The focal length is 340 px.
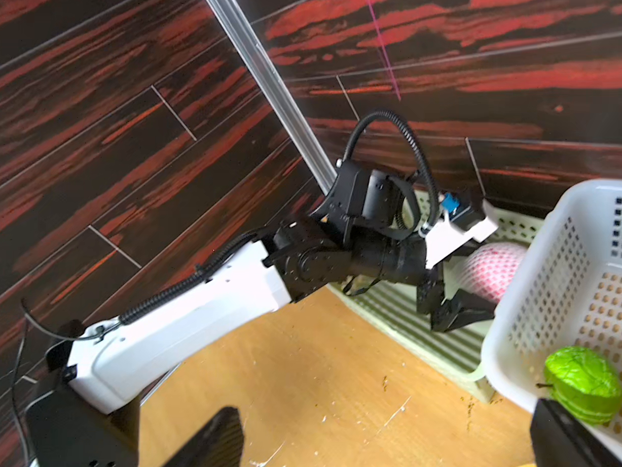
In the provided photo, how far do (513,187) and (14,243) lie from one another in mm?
785

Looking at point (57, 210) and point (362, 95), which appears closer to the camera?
point (362, 95)

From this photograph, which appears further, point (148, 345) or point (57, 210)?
point (57, 210)

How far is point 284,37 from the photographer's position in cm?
63.3

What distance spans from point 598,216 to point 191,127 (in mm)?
715

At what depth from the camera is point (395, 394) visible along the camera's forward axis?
1.430 feet

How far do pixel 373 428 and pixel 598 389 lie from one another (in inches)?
10.22

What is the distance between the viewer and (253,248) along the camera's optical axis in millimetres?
363

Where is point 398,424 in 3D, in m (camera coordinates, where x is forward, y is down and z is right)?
(0.408, 0.218, 0.110)

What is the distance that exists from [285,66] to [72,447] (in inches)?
24.60

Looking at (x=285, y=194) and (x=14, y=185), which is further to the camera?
(x=285, y=194)

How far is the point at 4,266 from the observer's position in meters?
0.65

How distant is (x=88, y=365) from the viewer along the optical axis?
1.048 feet

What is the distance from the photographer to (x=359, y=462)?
16.12 inches

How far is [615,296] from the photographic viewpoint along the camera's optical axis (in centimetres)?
33.8

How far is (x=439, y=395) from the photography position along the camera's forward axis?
1.310 feet

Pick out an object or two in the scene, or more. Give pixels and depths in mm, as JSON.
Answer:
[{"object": "netted apple", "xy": [494, 269], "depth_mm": 379}]

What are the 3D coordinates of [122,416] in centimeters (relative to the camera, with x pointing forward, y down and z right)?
(34.7, 15.1, -16.2)
